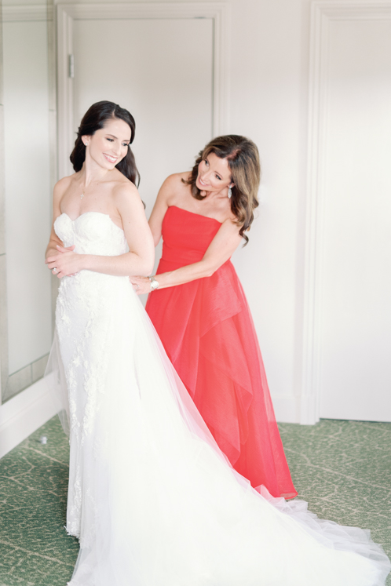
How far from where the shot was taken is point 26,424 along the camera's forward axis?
13.3 feet

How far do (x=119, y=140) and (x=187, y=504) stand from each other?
1321 mm

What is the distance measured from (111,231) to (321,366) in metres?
2.20

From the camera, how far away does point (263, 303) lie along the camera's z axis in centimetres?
437

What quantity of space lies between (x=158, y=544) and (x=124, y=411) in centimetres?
47

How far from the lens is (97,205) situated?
2.62 meters

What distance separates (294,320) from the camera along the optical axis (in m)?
4.37

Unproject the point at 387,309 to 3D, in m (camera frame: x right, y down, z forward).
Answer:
(1.15, 0.10, 4.34)

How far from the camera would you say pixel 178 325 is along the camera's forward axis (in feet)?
10.2

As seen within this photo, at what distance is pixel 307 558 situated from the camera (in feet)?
8.20

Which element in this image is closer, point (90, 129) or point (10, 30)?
point (90, 129)

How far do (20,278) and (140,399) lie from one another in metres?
1.55

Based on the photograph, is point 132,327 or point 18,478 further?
point 18,478

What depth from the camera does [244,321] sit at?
3.20m

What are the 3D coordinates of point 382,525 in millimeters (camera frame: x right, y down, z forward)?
(779, 970, 3018)

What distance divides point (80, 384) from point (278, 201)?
2.04 metres

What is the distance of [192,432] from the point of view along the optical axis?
105 inches

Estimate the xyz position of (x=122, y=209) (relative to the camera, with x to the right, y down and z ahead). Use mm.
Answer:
(-262, -304, 2588)

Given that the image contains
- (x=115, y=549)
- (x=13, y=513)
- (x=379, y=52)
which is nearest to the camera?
(x=115, y=549)

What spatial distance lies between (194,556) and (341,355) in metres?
2.23

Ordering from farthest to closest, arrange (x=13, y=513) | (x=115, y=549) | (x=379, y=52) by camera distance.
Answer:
(x=379, y=52) > (x=13, y=513) > (x=115, y=549)

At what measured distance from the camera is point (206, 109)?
14.0 feet

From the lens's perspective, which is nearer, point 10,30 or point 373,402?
point 10,30
